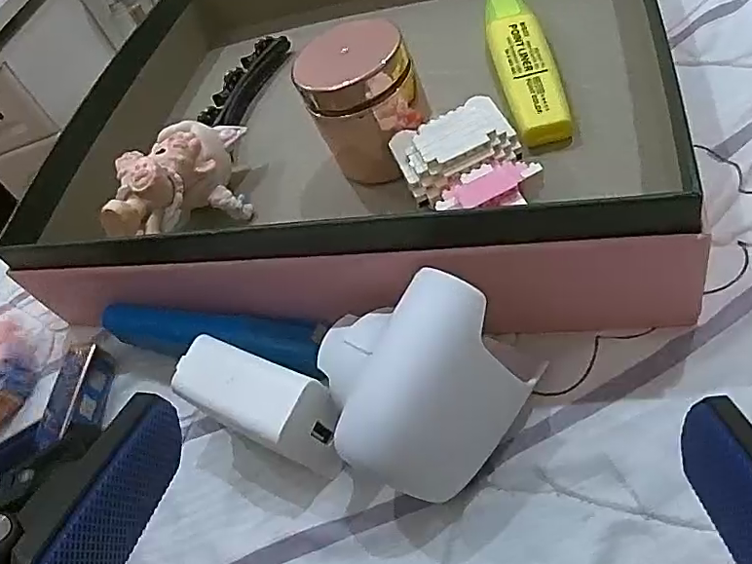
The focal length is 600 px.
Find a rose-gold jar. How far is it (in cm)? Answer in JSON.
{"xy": [354, 75], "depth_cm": 21.2}
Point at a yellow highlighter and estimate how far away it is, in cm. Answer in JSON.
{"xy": [516, 45], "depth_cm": 25.8}
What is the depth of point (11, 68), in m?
0.848
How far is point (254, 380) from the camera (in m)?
0.168
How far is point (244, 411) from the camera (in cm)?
16.2
